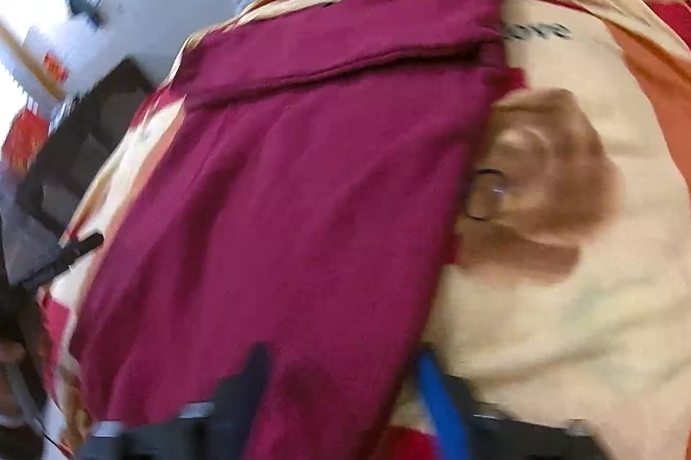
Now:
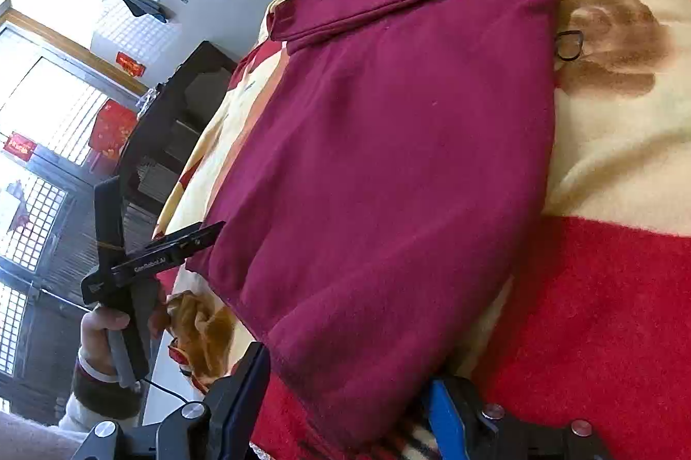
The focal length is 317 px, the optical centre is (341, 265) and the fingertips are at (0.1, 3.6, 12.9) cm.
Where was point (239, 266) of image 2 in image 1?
[104, 383]
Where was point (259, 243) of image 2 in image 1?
[125, 356]
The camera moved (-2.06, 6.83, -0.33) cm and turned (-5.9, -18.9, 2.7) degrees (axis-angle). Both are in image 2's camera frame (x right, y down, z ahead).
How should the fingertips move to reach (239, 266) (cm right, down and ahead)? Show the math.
Same point in image 1: (104, 383)
Lens distortion: too large to triangulate
Depth by eye ≈ 21.6 cm
Right of the camera ≈ -7.2 cm
Down from the camera ≈ 0.1 cm
Offset = (right, down, depth) - fingertips = (-7.2, 0.1, 21.6) - (0.1, 3.6, 12.9) = (-7.3, -3.5, 8.7) cm
Is that point where the fingertips would close? no
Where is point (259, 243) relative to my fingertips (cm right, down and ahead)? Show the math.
Same point in image 1: (125, 356)
Lens distortion: too large to triangulate
Depth by eye ≈ 21.4 cm
Right of the camera ≈ -5.7 cm
Down from the camera ≈ -1.5 cm
Offset = (right, down, depth) - fingertips = (-5.7, -1.5, 21.4) - (0.1, 3.6, 12.9) = (-5.8, -5.1, 8.5) cm
Is that point where the fingertips would close? no
